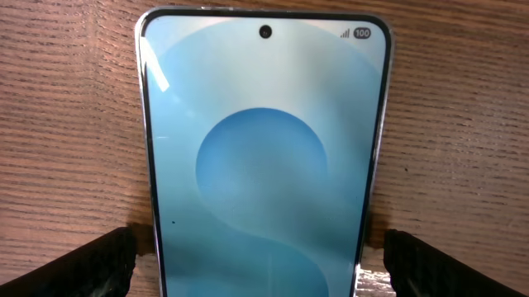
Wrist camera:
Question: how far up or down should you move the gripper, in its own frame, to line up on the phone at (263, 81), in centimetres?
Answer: Up: 5.6 cm.

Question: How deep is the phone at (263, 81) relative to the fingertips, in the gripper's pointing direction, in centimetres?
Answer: About 0.9 cm.

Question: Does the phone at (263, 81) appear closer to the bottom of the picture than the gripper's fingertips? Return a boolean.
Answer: False.

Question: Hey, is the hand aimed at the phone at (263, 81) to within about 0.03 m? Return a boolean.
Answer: false

